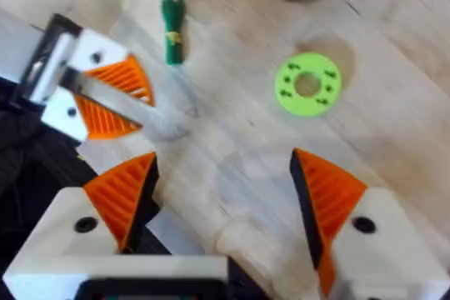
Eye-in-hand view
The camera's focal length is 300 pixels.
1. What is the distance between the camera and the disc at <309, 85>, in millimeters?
About 439 millimeters.
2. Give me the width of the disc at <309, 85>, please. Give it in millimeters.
Somewhere near 88 millimeters.
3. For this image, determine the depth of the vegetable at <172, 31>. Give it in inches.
The vegetable at <172, 31> sits about 17.8 inches away.
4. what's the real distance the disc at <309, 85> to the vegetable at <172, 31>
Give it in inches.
Around 8.5 inches.
